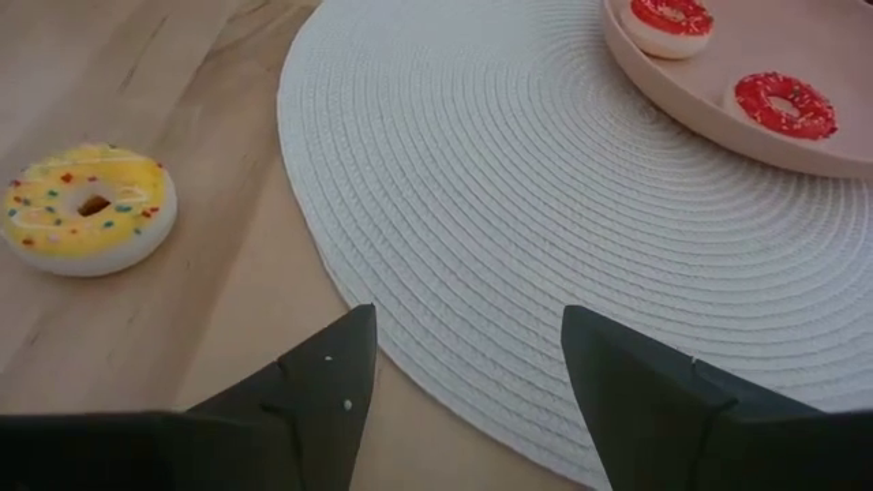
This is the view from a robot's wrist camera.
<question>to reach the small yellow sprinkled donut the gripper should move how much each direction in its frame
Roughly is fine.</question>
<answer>Left 0.12 m, up 0.02 m and forward 0.05 m</answer>
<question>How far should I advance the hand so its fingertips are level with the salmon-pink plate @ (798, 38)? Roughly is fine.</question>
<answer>0.21 m</answer>
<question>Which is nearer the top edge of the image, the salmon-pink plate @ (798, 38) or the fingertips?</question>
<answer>The salmon-pink plate @ (798, 38)</answer>
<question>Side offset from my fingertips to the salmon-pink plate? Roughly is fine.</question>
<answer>Right 0.22 m</answer>
